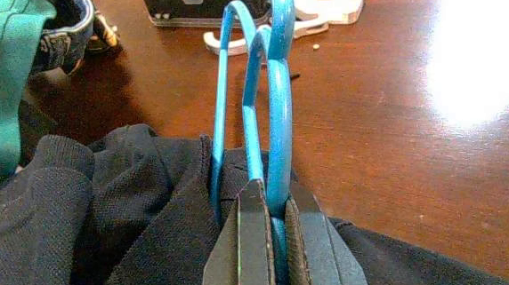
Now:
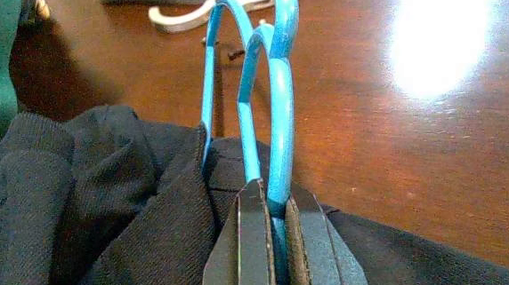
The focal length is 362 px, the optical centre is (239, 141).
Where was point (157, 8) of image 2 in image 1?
[211, 33]
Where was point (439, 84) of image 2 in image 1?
[504, 113]
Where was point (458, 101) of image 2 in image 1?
out of view
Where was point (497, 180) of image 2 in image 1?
out of view
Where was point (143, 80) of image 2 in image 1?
[198, 102]
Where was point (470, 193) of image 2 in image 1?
out of view
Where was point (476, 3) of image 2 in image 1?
out of view
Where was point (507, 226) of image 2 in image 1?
out of view
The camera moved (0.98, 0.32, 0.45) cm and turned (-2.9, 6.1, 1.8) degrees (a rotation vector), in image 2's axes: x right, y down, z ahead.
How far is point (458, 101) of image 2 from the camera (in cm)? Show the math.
Match in image 1: out of view, so can't triangulate
Depth ≈ 21.8 cm
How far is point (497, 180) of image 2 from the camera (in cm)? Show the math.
Match in image 1: out of view, so can't triangulate
Depth ≈ 17.9 cm
